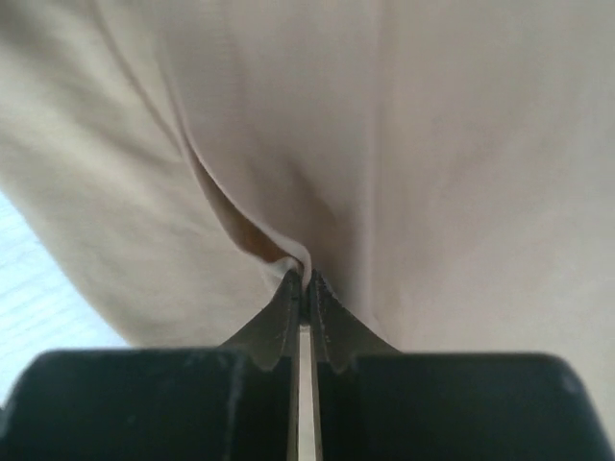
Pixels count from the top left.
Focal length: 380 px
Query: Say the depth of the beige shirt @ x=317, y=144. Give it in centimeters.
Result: The distance from the camera to the beige shirt @ x=317, y=144 is 14.7 centimeters.
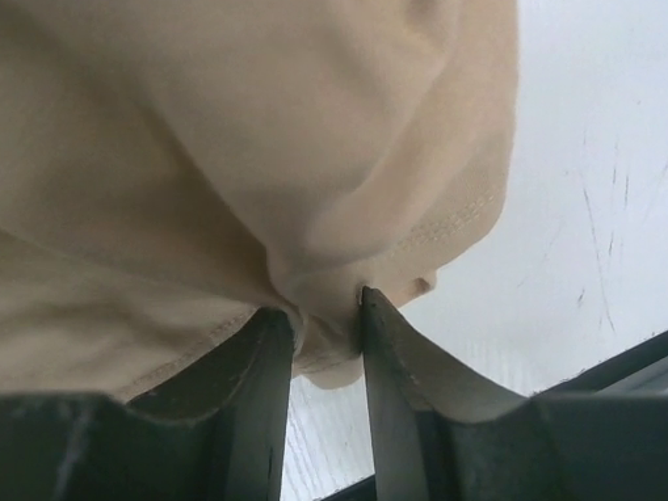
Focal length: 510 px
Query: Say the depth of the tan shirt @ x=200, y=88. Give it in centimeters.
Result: The distance from the camera to the tan shirt @ x=200, y=88 is 12.6 centimeters.
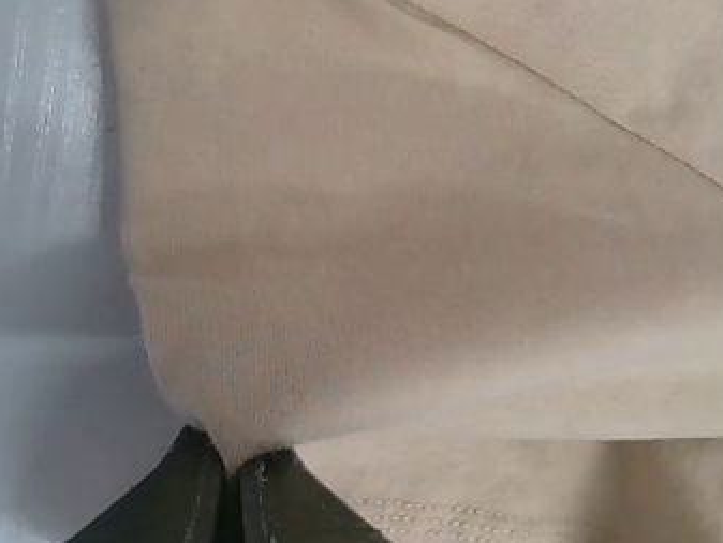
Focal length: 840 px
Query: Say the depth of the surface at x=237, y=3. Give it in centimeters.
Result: The distance from the camera to the surface at x=237, y=3 is 13.7 centimeters.
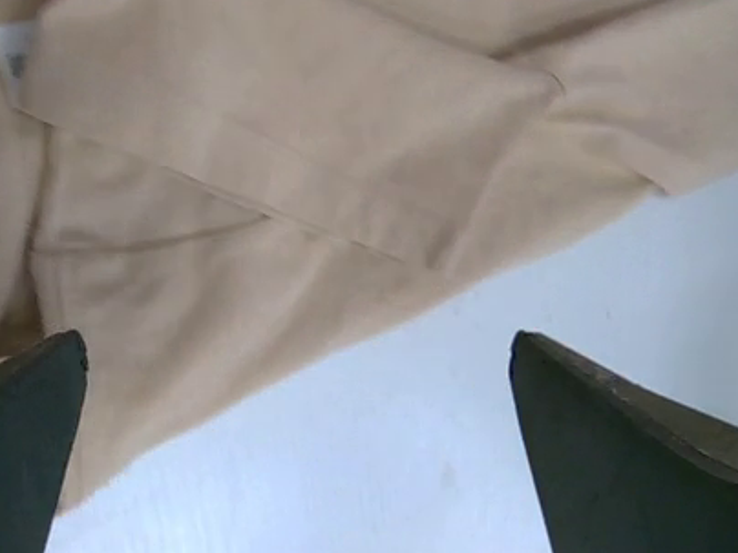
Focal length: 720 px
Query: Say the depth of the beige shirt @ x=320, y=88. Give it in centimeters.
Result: The distance from the camera to the beige shirt @ x=320, y=88 is 25.8 centimeters.
